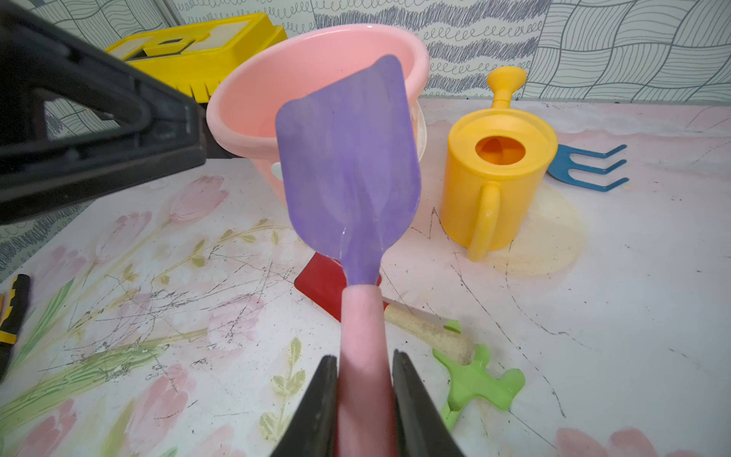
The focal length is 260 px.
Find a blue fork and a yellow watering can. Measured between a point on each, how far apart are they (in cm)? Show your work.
Blue fork: at (562, 164), depth ≈ 35.8 cm
Yellow watering can: at (503, 143), depth ≈ 24.8 cm
Difference across the image ≈ 14.3 cm
Depth difference = 35.8 - 24.8 = 11.0 cm
Total distance = √(difference across the image² + depth difference²) = √(14.3² + 11.0²) = 18.0 cm
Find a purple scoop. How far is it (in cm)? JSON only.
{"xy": [351, 175], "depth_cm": 12.2}
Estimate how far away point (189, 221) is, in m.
0.433
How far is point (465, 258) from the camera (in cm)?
30.9
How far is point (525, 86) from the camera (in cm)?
47.9
